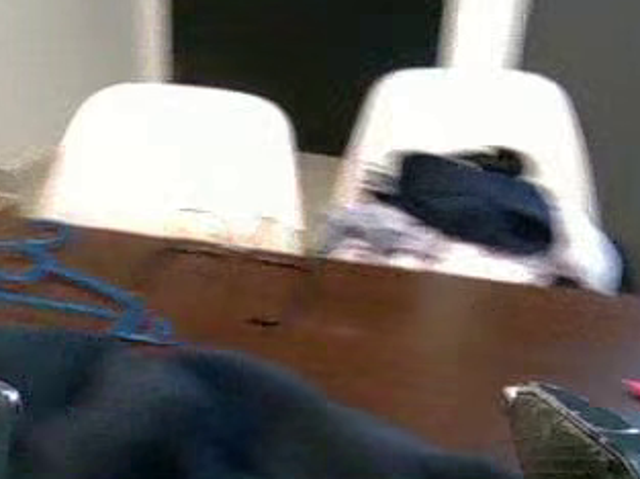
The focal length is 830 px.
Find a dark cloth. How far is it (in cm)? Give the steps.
Pixel: (467, 201)
Opposite edges: (398, 180), (550, 227)
Span in the image = sqrt((550 - 398)^2 + (227 - 180)^2) = 159 px
Actual span: about 18.3 cm
Distance = focal length * actual span / span in the image = 830 * 18.3 / 159 = 95.5 cm
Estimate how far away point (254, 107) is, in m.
0.904
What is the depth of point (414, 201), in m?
0.992
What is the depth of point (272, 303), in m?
0.684
